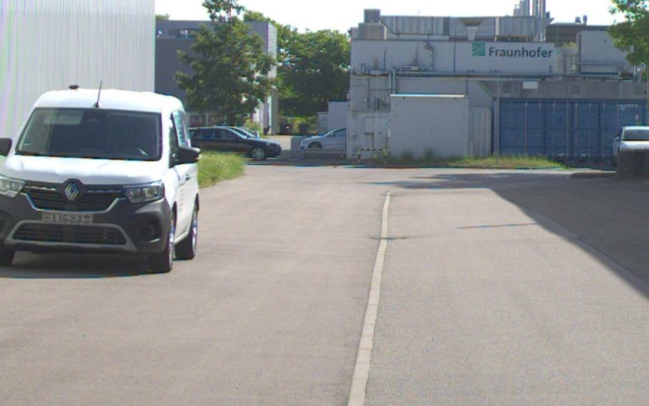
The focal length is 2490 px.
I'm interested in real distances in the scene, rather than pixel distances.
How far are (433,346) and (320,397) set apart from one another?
3.36 m

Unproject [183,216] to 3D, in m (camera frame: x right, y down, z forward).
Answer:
(-1.36, 0.12, 24.16)

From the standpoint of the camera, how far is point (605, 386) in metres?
14.6

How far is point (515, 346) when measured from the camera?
17433 millimetres

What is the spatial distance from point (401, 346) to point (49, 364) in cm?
308

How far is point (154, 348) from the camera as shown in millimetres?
17068

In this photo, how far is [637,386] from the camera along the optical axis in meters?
14.6

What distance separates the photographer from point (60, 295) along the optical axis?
21344 millimetres

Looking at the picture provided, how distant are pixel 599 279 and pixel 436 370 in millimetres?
8330

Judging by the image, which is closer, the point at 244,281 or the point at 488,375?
the point at 488,375

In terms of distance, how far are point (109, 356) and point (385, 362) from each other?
1850mm

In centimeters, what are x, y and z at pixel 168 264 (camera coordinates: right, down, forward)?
(-163, 63, 2604)

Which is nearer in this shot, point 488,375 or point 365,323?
point 488,375

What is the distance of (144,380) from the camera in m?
14.9

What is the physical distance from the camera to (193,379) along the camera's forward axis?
49.6ft

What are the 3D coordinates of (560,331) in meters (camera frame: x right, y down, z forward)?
(1.75, 0.95, 18.48)

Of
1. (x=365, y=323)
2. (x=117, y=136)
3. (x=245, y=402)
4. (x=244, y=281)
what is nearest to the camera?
(x=245, y=402)

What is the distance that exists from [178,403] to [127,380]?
110 centimetres

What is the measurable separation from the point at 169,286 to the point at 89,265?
303 cm

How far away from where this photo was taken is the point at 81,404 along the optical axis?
13849mm

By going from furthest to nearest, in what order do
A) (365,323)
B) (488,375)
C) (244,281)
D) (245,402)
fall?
(244,281)
(365,323)
(488,375)
(245,402)

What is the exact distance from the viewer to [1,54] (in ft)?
136
